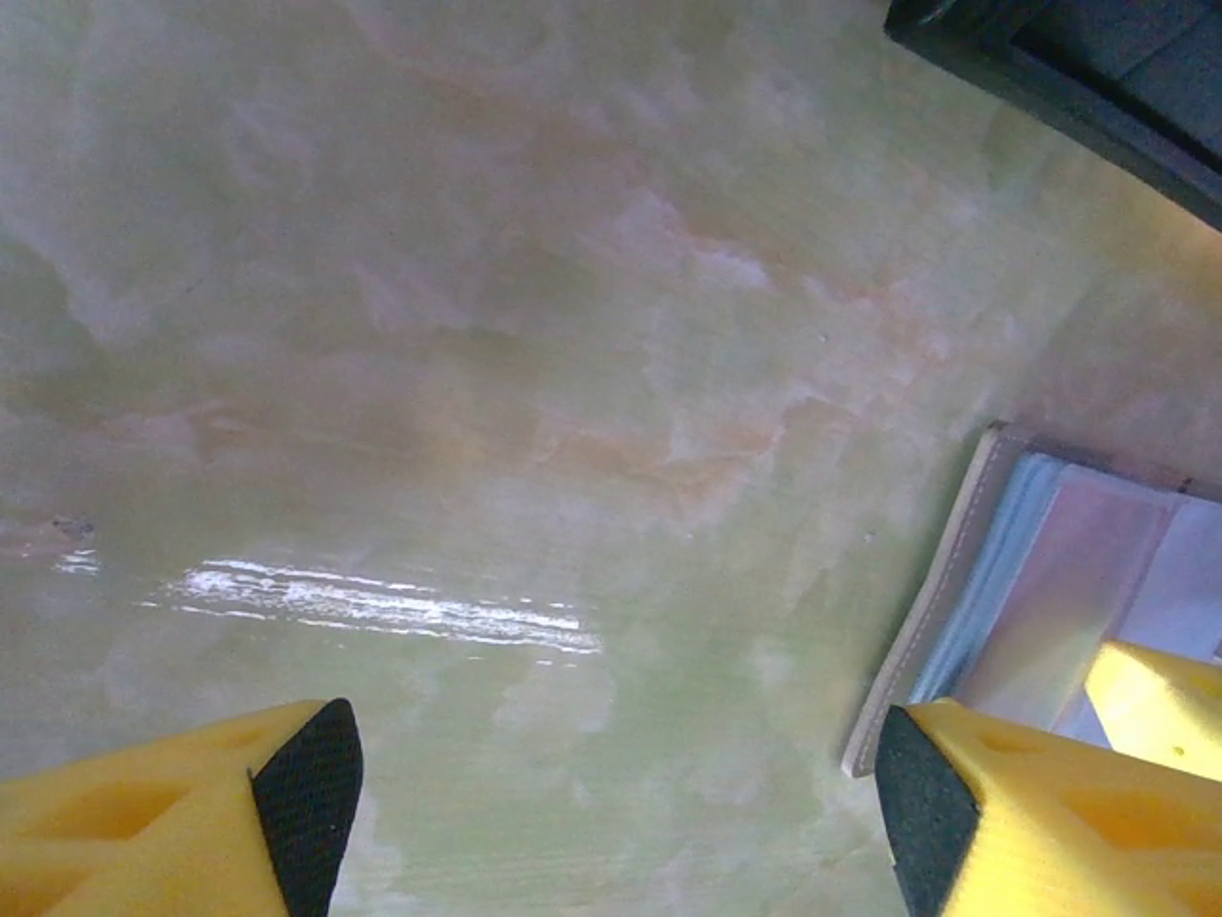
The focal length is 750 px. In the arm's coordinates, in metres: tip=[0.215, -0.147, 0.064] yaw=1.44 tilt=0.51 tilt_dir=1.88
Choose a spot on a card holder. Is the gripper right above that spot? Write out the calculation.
Card holder: pixel (1032, 593)
Spot straight below the gripper: (491, 540)
Error right in the picture ≈ 0.150 m
Error up in the picture ≈ -0.040 m
Picture right, in the arm's axes = (cos(yaw), sin(yaw)) = (cos(1.44), sin(1.44)) = (0.130, 0.991)
Picture up, in the arm's axes = (-sin(yaw), cos(yaw)) = (-0.991, 0.130)
Move = error right * picture right + error up * picture up = 0.150 * (0.130, 0.991) + (-0.040) * (-0.991, 0.130) = (0.059, 0.143) m
New position = tip + move = (0.215, -0.147) + (0.059, 0.143) = (0.274, -0.004) m
Length of the move = sqrt(0.059^2 + 0.143^2) = 0.155 m
Lined up (within 0.02 m)? 0.155 >= 0.02, so no
